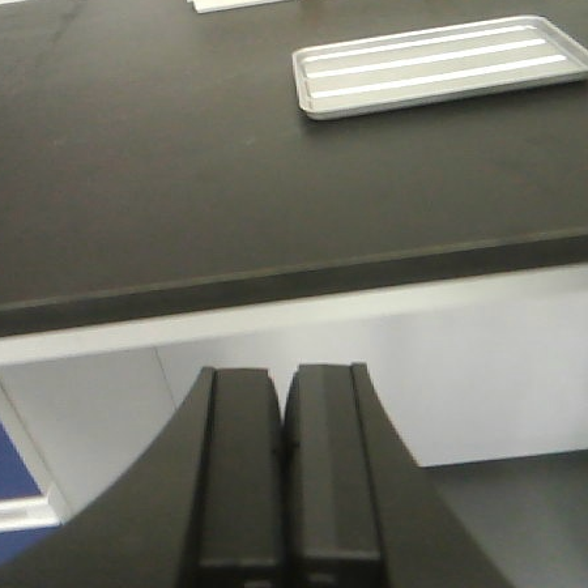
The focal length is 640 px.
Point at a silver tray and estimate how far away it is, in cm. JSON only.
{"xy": [384, 72], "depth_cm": 58.3}
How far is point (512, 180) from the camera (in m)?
0.41
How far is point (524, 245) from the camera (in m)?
0.37
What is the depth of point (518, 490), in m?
1.04
